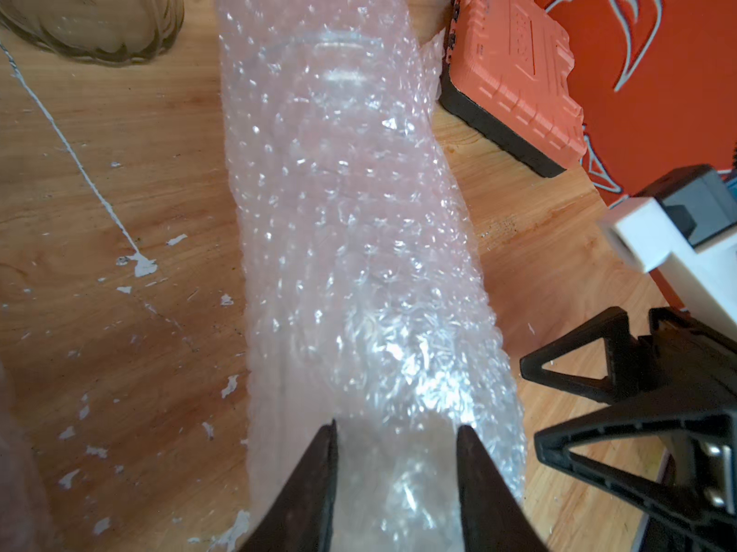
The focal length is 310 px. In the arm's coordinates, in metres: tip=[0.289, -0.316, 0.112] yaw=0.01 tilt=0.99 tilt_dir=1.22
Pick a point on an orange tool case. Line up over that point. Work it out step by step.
Orange tool case: at (508, 67)
Where the gripper would land: (398, 442)
Offset right in the picture ~ 0.154 m
Offset up in the picture ~ 0.318 m
Picture right, in the arm's axes = (cos(yaw), sin(yaw)) = (cos(0.01), sin(0.01)) = (1.000, 0.010)
Picture up, in the arm's axes = (-sin(yaw), cos(yaw)) = (-0.010, 1.000)
Move = offset right * picture right + offset up * picture up = 0.154 * (1.000, 0.010) + 0.318 * (-0.010, 1.000) = (0.151, 0.320) m
Goal = tip + move = (0.289, -0.316) + (0.151, 0.320) = (0.440, 0.004) m
Distance to move = sqrt(0.151**2 + 0.320**2) = 0.354 m
Lined up before the move (within 0.02 m)? 0.354 >= 0.02, so no
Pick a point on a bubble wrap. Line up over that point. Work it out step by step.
Bubble wrap: at (376, 340)
Where the gripper would land: (398, 442)
Offset right in the picture ~ -0.011 m
Offset up in the picture ~ 0.027 m
Picture right, in the arm's axes = (cos(yaw), sin(yaw)) = (cos(0.01), sin(0.01)) = (1.000, 0.010)
Picture up, in the arm's axes = (-sin(yaw), cos(yaw)) = (-0.010, 1.000)
Move = offset right * picture right + offset up * picture up = -0.011 * (1.000, 0.010) + 0.027 * (-0.010, 1.000) = (-0.011, 0.027) m
Goal = tip + move = (0.289, -0.316) + (-0.011, 0.027) = (0.278, -0.289) m
Distance to move = sqrt((-0.011)**2 + 0.027**2) = 0.029 m
Lined up before the move (within 0.02 m)? 0.029 >= 0.02, so no
